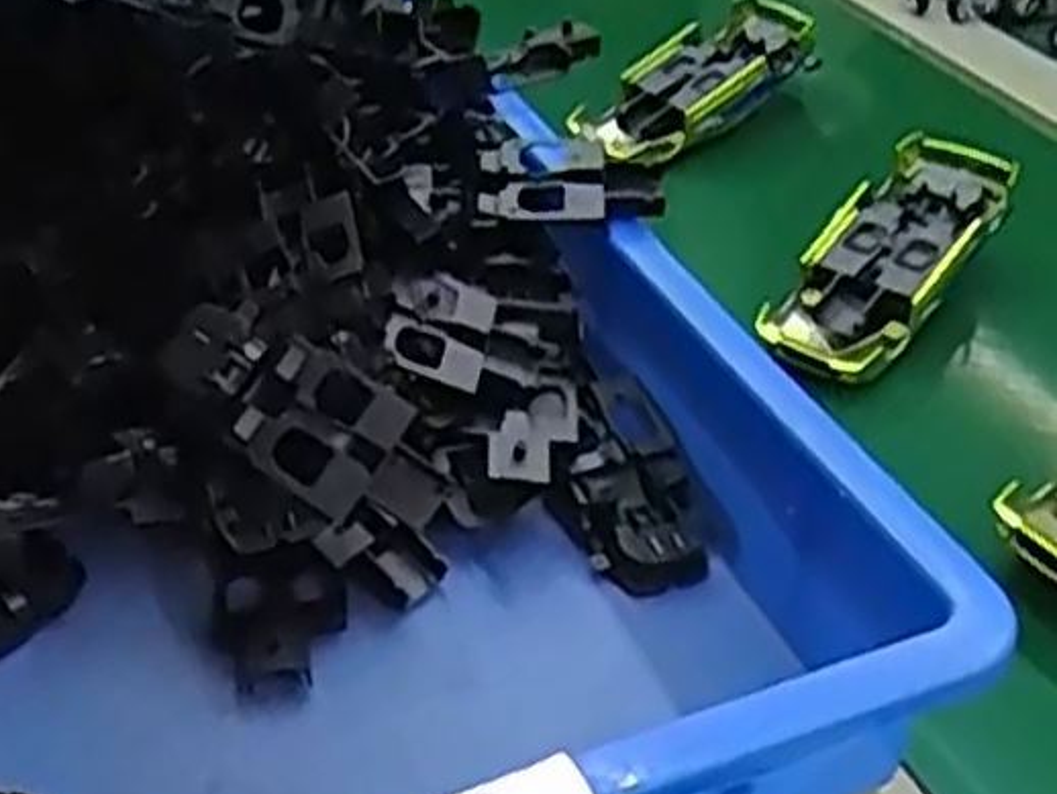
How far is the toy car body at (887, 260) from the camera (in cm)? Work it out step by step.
Edges: (973, 147), (801, 371)
Real size ≈ 11.9 cm
Apparent size = sqrt((973 - 801)^2 + (371 - 147)^2) = 282 px
Focal length ≈ 1380 px
Distance from the camera = focal length * real size / apparent size = 1380 * 11.9 / 282 = 58.2 cm
